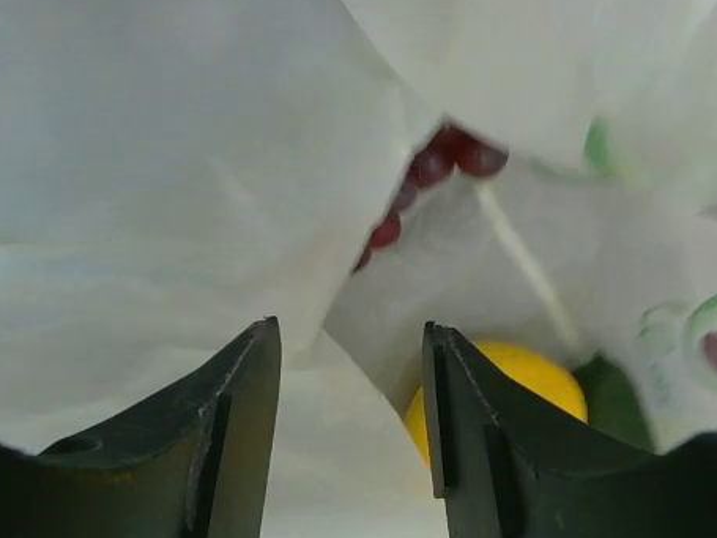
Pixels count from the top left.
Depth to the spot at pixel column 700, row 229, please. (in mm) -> Around 338 millimetres.
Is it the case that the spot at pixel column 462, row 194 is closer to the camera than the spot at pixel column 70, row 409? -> No.
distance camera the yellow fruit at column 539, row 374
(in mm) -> Around 282 millimetres.
